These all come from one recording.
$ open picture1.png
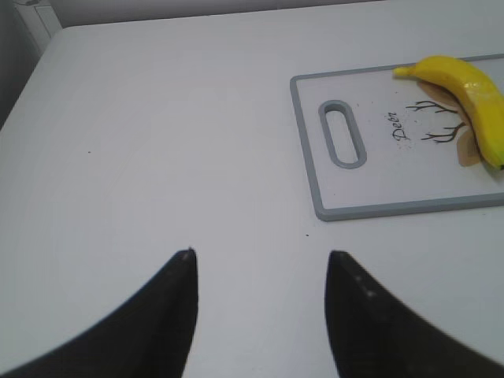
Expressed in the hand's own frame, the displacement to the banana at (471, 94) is 24 centimeters to the right, 1 centimeter up and 34 centimeters forward.
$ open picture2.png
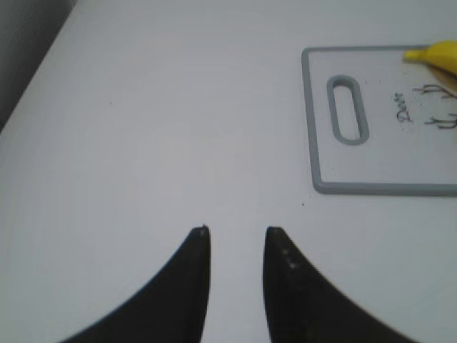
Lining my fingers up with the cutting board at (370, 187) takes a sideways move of 14 centimeters to the right.
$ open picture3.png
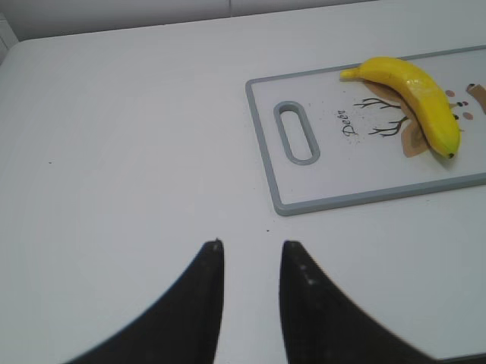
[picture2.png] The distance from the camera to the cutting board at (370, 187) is 37 centimeters.
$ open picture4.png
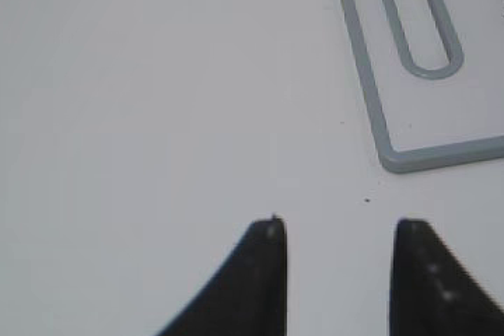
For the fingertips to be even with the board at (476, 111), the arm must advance 28 centimeters.
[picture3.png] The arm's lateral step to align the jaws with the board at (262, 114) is 2 centimeters to the right.
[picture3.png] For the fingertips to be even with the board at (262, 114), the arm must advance 38 centimeters.
